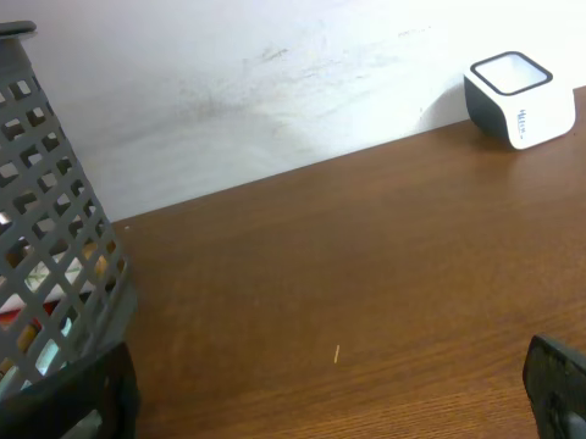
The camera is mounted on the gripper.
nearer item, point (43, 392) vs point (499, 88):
Point (43, 392).
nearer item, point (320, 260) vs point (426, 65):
Point (320, 260).
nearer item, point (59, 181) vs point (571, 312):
Point (571, 312).
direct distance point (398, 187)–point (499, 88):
0.17 m.
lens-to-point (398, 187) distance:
0.49 m.
